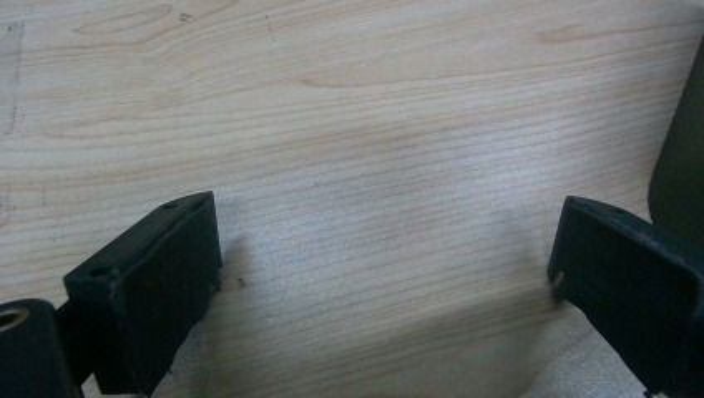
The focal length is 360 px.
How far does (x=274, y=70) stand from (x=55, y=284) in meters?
0.11

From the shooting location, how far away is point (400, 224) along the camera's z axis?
130 mm

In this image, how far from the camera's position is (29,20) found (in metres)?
0.15

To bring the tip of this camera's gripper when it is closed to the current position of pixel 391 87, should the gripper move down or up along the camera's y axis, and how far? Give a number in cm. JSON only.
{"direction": "up", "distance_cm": 5.3}

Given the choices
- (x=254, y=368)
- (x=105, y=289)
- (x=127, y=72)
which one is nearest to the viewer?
(x=105, y=289)

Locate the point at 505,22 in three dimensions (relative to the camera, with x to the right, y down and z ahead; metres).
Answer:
(0.067, -0.077, 0.156)

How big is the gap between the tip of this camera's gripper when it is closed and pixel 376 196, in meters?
0.02

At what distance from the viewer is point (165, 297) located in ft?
0.24

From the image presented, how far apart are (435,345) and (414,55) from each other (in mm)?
113

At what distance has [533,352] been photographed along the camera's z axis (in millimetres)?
120

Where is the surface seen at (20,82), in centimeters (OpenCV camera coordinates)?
(-13.1, -4.6, 14.1)

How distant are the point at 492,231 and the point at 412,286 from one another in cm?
3.5

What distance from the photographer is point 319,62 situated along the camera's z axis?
5.80 inches

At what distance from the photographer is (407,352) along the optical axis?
0.12 metres

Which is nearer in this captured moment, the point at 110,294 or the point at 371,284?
the point at 110,294

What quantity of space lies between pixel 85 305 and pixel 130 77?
0.11 meters

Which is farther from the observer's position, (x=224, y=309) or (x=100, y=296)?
(x=224, y=309)

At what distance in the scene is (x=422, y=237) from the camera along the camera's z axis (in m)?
0.13

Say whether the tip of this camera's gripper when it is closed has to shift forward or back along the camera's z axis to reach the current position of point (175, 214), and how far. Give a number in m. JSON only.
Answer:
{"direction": "back", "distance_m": 0.033}

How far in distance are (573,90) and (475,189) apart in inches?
2.45

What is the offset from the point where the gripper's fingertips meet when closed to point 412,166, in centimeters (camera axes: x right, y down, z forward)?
(1.3, -2.0, 2.2)

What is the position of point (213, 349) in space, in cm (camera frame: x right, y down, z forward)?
(-4.6, 4.9, 11.8)

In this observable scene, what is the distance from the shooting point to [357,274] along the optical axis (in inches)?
4.92

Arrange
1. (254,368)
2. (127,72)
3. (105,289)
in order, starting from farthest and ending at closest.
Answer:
(127,72)
(254,368)
(105,289)

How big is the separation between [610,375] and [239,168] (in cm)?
14.7

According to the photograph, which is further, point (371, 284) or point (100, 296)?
point (371, 284)

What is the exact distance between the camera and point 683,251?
6.9 centimetres
